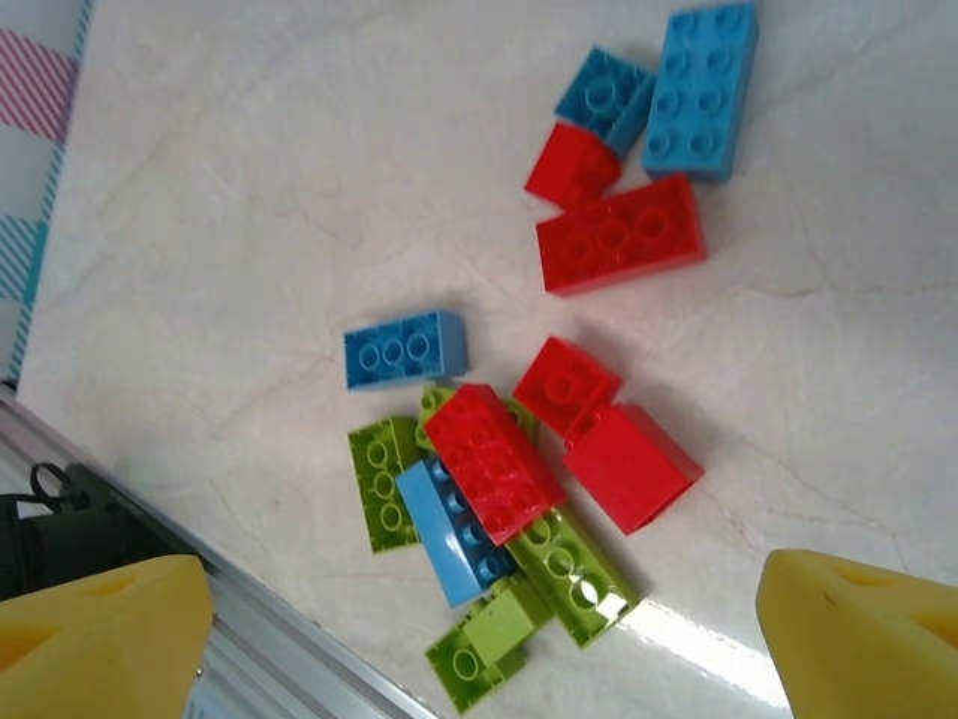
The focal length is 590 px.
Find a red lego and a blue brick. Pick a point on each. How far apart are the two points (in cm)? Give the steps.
Red lego: at (626, 235), depth: about 23.6 cm
Blue brick: at (606, 101), depth: about 25.0 cm
Difference across the image: about 6.1 cm
Depth difference = 25.0 - 23.6 = 1.4 cm
Straight-line distance = sqrt(difference across the image^2 + depth difference^2) = sqrt(6.1^2 + 1.4^2) = 6.3 cm
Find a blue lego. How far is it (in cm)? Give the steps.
Location: (710, 44)
Edge pixels: (657, 81), (744, 98)
Apparent size = sqrt((744 - 657)^2 + (98 - 81)^2) = 89 px
Physical size: about 3.4 cm
Distance = focal length * physical size / apparent size = 590 * 3.4 / 89 = 22.5 cm
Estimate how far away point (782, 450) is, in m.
0.22
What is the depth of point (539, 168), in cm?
24.8
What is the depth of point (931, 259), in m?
0.20
